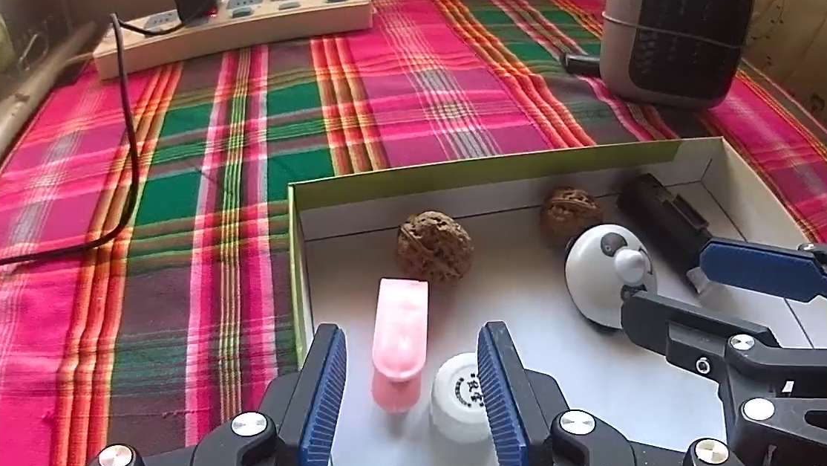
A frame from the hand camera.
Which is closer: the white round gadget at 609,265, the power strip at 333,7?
white round gadget
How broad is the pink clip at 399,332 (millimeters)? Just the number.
17
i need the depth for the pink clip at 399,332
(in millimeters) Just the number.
148
